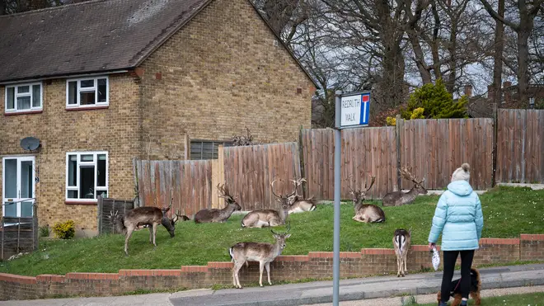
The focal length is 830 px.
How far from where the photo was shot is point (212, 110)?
3006 centimetres

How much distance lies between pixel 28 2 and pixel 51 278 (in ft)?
108

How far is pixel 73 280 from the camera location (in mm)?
18297

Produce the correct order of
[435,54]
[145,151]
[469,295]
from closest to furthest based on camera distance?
[469,295] < [145,151] < [435,54]

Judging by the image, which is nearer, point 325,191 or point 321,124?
point 325,191

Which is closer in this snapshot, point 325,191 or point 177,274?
point 177,274

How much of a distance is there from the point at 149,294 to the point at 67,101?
14414 millimetres

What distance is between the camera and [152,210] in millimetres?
19641

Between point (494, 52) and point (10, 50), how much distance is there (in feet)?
65.9

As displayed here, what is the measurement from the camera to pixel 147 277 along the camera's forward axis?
1742 cm

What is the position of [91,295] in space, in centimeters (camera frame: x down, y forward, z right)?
(308, 1800, -391)

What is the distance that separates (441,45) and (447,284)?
24927 mm

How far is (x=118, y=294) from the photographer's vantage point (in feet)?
57.9

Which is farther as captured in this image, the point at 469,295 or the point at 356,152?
the point at 356,152

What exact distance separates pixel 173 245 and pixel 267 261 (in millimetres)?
3718

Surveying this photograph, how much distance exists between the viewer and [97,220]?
27.0 metres

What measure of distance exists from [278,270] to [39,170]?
1654 cm

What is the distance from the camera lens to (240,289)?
16.3m

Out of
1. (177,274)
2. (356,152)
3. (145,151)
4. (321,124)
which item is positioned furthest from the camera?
(321,124)

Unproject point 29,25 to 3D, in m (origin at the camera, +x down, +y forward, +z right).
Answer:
(-5.50, 36.09, -10.52)

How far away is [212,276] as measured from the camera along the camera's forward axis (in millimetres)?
16906

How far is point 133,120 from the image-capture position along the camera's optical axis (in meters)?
28.1

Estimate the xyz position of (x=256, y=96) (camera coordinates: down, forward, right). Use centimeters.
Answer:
(-214, 3139, -57)
